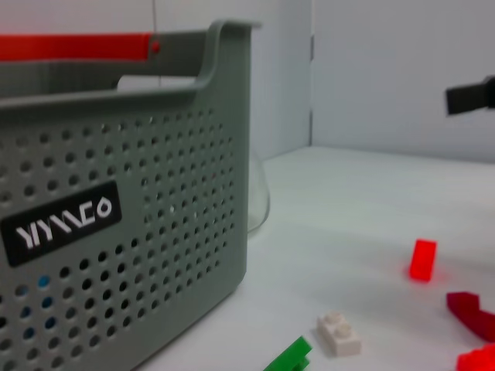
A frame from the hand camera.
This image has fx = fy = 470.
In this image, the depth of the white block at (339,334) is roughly 28.4 centimetres.
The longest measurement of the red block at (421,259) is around 3.3 centimetres.
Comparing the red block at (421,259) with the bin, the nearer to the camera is the bin.
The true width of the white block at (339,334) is 1.8 centimetres.
